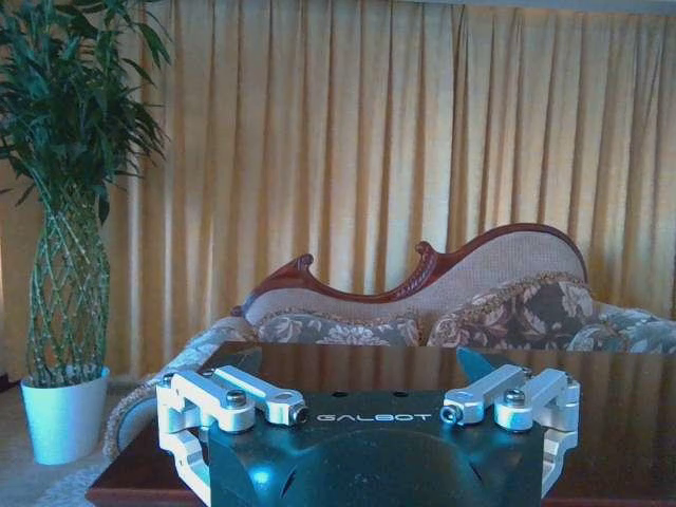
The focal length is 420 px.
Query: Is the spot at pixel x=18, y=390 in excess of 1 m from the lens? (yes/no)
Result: Yes.
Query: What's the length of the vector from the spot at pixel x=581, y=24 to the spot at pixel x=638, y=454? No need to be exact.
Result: 2.8 m.
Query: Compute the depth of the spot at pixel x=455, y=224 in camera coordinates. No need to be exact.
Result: 2.5 m.
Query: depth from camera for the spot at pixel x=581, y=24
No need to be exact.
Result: 2.5 m.
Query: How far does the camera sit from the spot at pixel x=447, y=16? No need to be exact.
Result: 2.4 m.
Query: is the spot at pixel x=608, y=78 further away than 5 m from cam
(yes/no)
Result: No.
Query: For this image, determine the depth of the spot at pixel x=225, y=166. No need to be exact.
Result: 2.4 m.
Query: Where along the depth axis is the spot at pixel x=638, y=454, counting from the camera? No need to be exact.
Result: 0.4 m.
